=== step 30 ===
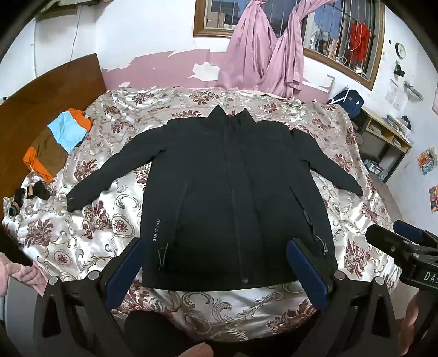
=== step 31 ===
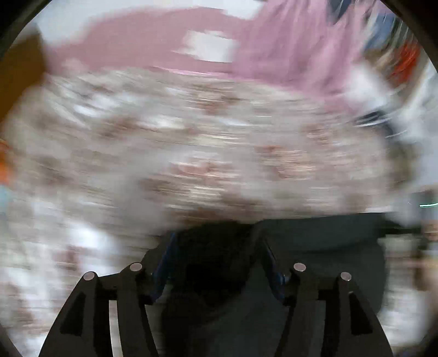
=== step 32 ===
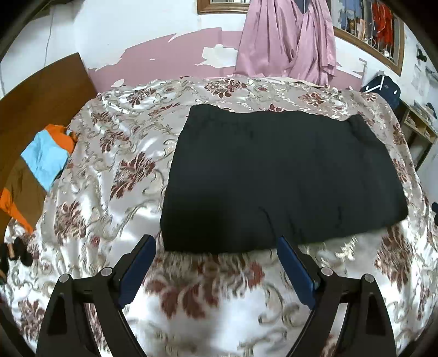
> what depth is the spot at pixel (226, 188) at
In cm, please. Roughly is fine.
25 centimetres
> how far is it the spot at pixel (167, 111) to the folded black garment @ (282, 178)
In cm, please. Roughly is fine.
46 centimetres
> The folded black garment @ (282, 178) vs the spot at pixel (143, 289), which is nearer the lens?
The spot at pixel (143, 289)
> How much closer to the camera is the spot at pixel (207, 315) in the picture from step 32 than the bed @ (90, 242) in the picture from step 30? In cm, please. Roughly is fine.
17 centimetres
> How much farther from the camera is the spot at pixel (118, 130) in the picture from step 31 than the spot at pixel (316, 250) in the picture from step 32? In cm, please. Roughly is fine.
13 centimetres
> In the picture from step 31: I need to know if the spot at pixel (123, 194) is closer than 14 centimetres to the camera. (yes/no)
No
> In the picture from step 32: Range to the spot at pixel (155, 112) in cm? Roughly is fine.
62 centimetres
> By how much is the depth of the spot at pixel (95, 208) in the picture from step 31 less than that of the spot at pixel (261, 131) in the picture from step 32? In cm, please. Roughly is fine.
9 centimetres
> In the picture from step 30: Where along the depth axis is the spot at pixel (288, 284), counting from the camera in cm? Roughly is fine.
33 centimetres
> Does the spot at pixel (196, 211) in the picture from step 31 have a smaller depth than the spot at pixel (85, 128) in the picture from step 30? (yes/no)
Yes
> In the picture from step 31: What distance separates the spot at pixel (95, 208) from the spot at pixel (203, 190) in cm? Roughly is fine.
18 centimetres
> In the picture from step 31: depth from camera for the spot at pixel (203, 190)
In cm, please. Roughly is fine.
27 centimetres
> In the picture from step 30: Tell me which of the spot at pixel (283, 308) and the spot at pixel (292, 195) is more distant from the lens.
The spot at pixel (292, 195)
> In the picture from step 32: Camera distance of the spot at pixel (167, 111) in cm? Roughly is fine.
52 centimetres
